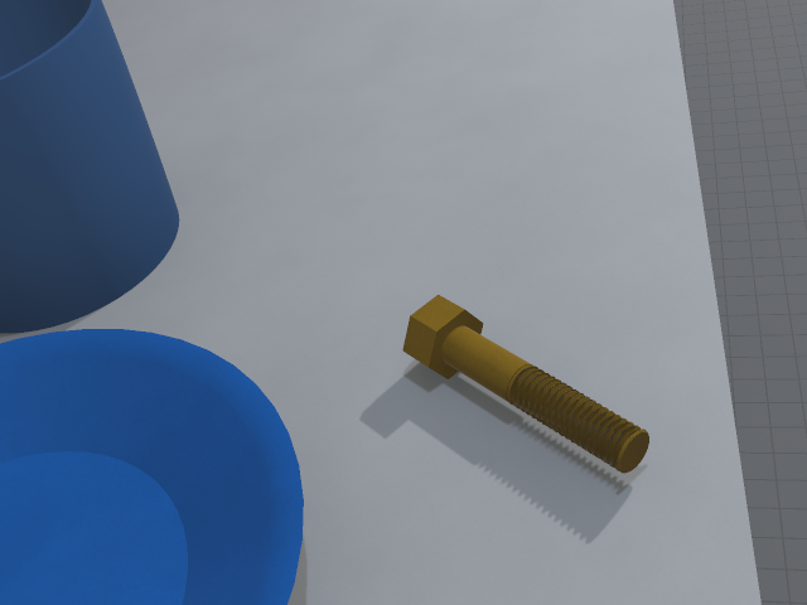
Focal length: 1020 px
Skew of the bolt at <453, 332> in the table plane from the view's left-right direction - 48 degrees
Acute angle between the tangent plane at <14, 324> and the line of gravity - 4 degrees
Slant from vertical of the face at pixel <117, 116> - 2 degrees
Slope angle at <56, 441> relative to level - 29 degrees
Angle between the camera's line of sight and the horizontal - 40 degrees
